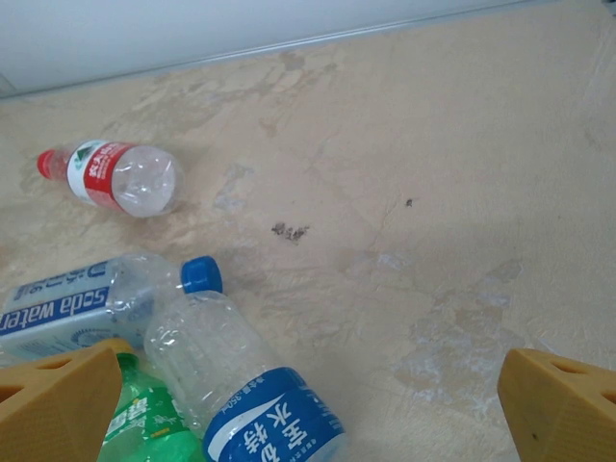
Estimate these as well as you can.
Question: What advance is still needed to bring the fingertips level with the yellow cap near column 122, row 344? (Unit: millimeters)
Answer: 124 millimeters

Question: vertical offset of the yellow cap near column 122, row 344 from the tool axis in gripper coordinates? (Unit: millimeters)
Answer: 113 millimeters down

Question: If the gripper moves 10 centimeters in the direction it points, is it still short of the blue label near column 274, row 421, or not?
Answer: no

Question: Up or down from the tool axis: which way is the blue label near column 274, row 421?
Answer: down

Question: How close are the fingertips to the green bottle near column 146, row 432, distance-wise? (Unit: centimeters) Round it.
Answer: 15 centimeters

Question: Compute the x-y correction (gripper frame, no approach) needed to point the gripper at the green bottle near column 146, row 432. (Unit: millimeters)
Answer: 85 millimeters left / 112 millimeters down

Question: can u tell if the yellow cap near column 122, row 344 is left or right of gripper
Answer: left

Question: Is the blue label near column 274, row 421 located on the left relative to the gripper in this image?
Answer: yes

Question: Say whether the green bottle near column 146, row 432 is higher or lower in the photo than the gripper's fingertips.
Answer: lower

